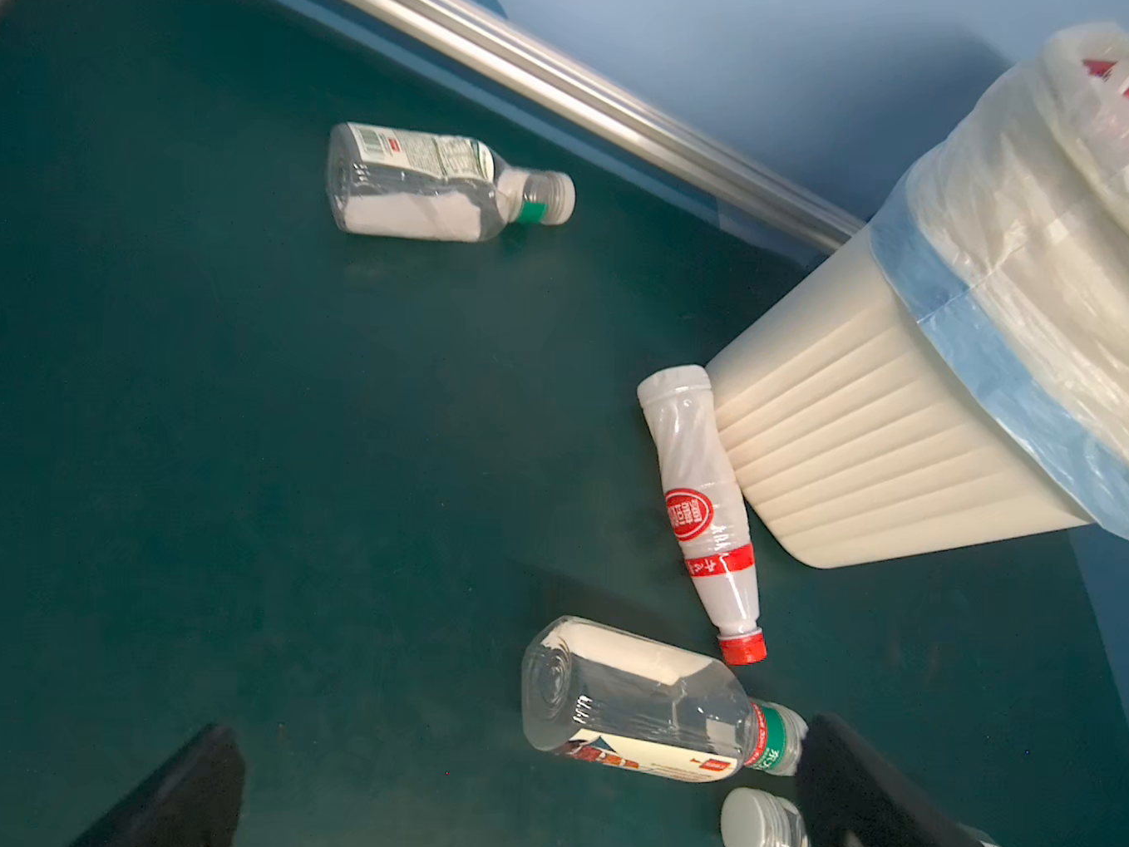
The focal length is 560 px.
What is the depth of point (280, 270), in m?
0.39
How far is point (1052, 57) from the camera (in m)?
0.26
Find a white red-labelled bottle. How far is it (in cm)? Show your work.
Location: (704, 500)
Endpoints: (672, 526), (745, 505)
Apparent size = √((745 − 672)² + (526 − 505)²) = 76 px
Actual size ≈ 5.3 cm
Distance = focal length × actual size ÷ apparent size = 560 × 5.3 ÷ 76 = 39.1 cm
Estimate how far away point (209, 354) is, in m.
0.35
